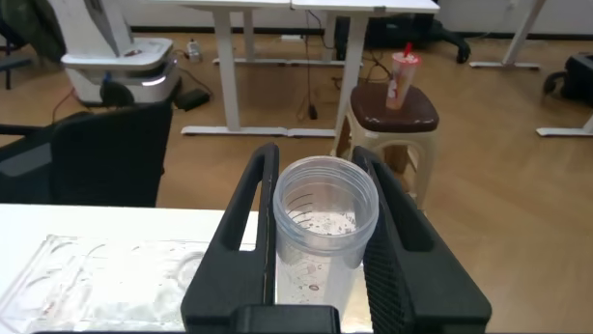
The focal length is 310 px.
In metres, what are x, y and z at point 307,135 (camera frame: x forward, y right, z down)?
(1.740, 0.061, -0.173)

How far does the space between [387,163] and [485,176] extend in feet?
1.61

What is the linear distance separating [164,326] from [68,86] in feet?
7.82

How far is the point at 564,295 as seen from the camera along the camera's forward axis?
1.10 metres

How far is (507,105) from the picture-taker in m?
2.04

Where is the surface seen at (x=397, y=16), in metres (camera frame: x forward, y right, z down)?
(2.683, 0.860, -1.280)

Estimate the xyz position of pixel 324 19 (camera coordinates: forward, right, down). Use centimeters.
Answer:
(290.3, 25.4, -136.0)

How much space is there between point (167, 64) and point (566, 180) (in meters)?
2.30

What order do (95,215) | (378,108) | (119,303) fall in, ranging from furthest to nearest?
(378,108) > (95,215) > (119,303)

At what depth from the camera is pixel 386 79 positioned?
2.31 meters

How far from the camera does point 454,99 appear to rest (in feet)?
6.83

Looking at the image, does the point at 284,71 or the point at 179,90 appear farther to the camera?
the point at 284,71

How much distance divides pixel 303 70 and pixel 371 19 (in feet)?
2.67

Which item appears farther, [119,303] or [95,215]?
[95,215]

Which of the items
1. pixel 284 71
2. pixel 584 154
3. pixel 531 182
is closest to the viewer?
pixel 531 182

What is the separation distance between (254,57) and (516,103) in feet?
6.10

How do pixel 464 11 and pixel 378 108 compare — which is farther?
pixel 464 11

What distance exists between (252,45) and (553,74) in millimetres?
2178

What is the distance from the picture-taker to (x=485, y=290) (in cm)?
110.0

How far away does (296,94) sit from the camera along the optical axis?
2.11 meters

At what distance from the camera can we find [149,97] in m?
1.87

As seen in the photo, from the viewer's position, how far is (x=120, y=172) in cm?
67.6

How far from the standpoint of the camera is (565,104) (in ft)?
6.79
